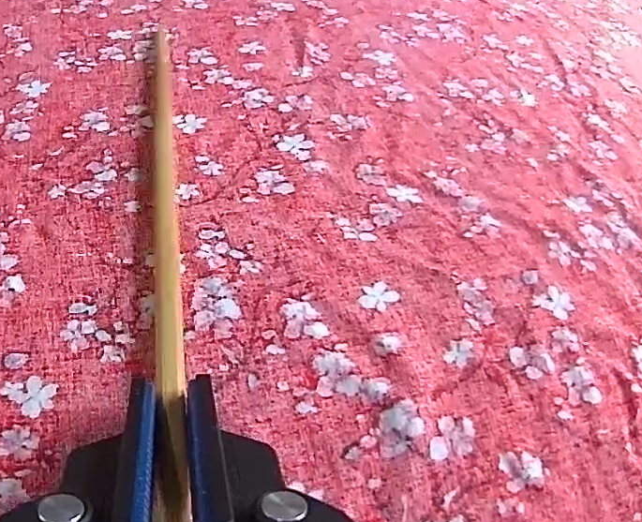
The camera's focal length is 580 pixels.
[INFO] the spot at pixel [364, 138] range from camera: 8.0 in.
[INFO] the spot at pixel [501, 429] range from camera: 5.4 in.
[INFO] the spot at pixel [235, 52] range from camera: 9.1 in.
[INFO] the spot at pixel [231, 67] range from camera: 8.8 in.
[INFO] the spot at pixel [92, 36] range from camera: 9.1 in.
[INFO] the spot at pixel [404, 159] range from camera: 7.8 in.
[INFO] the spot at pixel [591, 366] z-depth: 6.0 in.
